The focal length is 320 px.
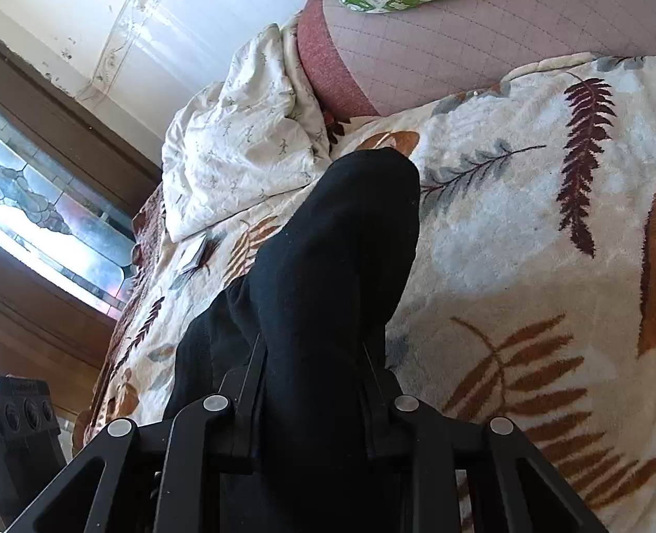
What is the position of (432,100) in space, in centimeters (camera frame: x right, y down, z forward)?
(14.9, -22.8, 38.5)

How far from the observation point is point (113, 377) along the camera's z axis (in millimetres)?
517

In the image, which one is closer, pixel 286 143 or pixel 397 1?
pixel 397 1

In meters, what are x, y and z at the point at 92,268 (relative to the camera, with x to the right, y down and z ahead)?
(-0.812, 0.012, 0.891)

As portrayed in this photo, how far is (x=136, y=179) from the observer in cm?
101.6

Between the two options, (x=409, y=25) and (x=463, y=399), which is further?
(x=409, y=25)

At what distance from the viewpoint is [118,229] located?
0.970 m

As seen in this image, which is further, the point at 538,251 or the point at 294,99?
the point at 294,99

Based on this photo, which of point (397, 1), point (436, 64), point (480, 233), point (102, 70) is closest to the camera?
point (480, 233)

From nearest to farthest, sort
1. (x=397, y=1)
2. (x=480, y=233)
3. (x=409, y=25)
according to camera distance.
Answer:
1. (x=480, y=233)
2. (x=397, y=1)
3. (x=409, y=25)

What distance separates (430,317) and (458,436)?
0.158m

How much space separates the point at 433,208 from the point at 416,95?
0.707ft

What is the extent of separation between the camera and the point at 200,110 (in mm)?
577

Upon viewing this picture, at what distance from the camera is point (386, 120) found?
1.353 feet

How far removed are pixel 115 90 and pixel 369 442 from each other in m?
1.319

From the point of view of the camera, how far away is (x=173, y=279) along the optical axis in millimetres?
570

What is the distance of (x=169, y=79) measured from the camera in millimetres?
804

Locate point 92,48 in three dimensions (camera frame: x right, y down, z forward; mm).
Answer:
(-794, -755, 676)

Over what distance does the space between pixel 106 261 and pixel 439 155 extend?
109.8 centimetres

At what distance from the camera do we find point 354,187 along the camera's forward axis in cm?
13.3

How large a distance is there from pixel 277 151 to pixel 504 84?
0.332m

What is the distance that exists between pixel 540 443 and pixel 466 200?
0.205 metres

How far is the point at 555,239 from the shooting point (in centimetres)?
18.9
